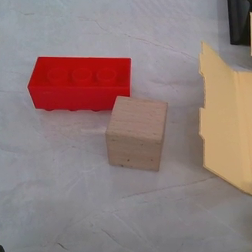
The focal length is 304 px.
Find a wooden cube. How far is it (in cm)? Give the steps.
Pixel: (136, 133)
Edge pixels: (130, 167), (139, 98)
Apparent span = √((139 − 130)² + (167 − 98)²) = 70 px
True span ≈ 4.0 cm
Distance from the camera = focal length × true span / apparent span = 304 × 4.0 / 70 = 17.4 cm
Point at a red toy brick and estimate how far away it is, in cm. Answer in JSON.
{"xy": [79, 82], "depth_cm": 19.0}
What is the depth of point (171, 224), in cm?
16.0
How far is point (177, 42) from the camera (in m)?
0.260
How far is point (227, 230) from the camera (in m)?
0.159
